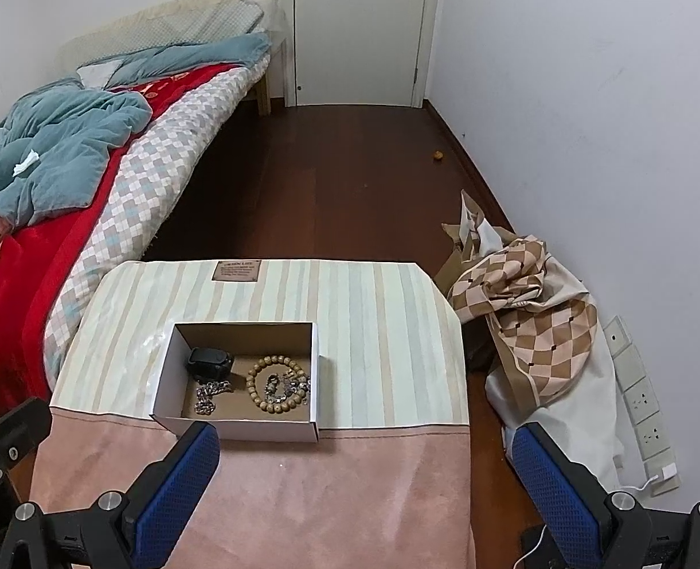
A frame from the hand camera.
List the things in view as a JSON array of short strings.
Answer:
["bed", "teal bedding", "red blanket", "door", "wooden floor", "striped and pink covered surface", "open box", "beaded bracelet", "silver chain-like item", "black item in box", "checkered fabric", "wall sockets", "white plug and cable", "blue and black gripper fingers"]
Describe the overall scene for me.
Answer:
A small bedroom with a dark wooden floor, an unmade bed on the left and a closed white door at the back. In front is a surface with a striped and pink cover, holding an open box of jewelry-like items. A bundle of checkered fabric and a row of sockets are on the right, and two blue-padded gripper fingers show at the bottom.
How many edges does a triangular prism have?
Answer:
A triangular prism has nine edges.
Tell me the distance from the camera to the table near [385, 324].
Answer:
48.5 cm.
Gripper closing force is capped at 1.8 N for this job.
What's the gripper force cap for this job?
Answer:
The closing force is capped at 1.8 N.
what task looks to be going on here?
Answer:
Probably sorting or picking jewelry from a box
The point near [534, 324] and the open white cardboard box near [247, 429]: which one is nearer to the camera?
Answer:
The open white cardboard box.
